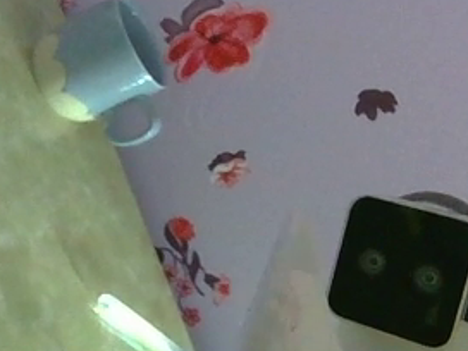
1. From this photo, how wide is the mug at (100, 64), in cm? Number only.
11.6
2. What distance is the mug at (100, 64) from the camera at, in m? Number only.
0.567
